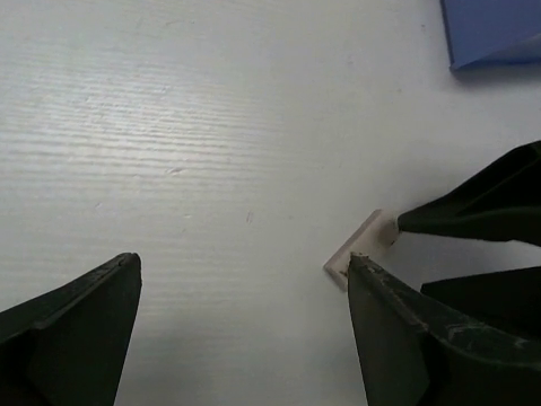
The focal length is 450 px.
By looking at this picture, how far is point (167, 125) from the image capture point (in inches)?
9.52

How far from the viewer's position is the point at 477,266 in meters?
0.322

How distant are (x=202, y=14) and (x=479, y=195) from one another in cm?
18.3

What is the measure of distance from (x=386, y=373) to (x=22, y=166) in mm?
193

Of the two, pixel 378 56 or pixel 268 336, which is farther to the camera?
pixel 378 56

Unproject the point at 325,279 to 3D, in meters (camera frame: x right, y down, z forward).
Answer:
(0.034, 0.047, 0.273)

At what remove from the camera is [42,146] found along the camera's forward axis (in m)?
0.217

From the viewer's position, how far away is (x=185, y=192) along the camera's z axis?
0.243m

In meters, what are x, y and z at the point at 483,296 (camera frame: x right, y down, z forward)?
(0.118, 0.051, 0.245)

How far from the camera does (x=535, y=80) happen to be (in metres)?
0.358

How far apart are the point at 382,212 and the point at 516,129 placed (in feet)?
0.485

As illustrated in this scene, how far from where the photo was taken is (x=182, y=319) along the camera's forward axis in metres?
0.238

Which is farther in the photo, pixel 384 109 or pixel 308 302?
pixel 384 109

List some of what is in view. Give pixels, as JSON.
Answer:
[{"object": "eraser", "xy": [357, 250]}]

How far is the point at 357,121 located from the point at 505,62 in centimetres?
14.1

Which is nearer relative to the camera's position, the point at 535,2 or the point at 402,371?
the point at 402,371

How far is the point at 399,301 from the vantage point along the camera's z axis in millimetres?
101

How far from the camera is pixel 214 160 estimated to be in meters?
0.251
